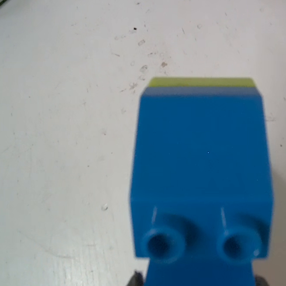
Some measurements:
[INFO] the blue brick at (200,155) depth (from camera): 74 mm
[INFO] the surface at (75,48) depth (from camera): 239 mm
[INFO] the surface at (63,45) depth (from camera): 244 mm
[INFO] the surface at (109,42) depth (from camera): 230 mm
